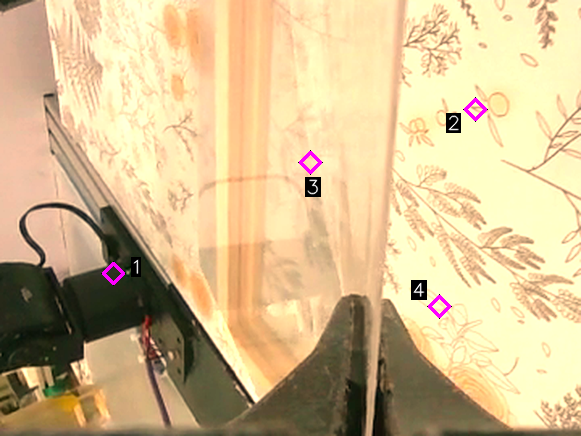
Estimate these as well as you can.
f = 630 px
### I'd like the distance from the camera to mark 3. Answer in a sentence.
I'd say 32.0 cm.

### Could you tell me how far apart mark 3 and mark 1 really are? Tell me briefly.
About 33.7 cm apart.

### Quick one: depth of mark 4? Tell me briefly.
Looks like 25.5 cm.

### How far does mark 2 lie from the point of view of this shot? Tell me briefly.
Close to 21.2 cm.

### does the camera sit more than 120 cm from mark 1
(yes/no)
no

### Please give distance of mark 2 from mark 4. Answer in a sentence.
It's about 8.5 cm.

